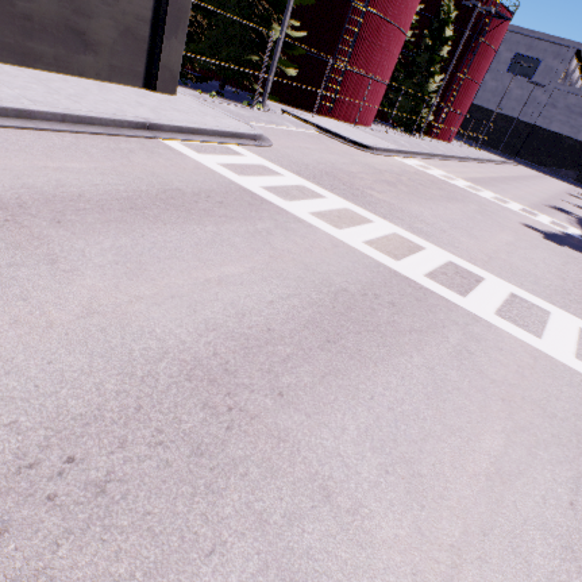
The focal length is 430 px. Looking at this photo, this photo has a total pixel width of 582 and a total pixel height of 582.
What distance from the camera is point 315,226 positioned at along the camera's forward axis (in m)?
8.82

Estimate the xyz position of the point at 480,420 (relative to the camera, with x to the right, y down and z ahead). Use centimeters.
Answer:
(207, 144, 472)

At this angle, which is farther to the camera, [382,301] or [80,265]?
[382,301]

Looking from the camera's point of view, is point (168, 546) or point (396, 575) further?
point (396, 575)

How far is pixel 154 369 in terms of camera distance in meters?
3.77

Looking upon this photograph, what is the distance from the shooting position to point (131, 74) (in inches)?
558

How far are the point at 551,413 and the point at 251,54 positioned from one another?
2039 centimetres

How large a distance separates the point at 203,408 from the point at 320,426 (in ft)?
3.50

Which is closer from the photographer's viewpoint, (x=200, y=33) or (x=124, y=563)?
(x=124, y=563)

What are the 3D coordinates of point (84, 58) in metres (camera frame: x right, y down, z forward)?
(-5.98, -6.64, 12.78)

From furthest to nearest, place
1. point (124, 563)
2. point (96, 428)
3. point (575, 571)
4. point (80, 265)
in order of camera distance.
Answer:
1. point (80, 265)
2. point (575, 571)
3. point (96, 428)
4. point (124, 563)

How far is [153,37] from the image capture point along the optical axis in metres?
14.2

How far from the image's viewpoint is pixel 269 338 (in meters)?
4.79

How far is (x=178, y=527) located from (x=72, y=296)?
8.77 ft

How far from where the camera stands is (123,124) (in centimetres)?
1030

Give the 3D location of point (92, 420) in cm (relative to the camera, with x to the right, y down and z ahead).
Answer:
(-147, 97, 310)

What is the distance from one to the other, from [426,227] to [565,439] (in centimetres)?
763

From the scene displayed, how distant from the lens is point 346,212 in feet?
34.4

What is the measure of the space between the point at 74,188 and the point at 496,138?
76.9 metres

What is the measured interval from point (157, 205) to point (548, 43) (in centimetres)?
7752

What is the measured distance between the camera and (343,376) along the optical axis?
4617 mm

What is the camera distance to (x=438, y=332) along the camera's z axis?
6.33m

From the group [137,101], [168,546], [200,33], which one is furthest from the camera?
[200,33]
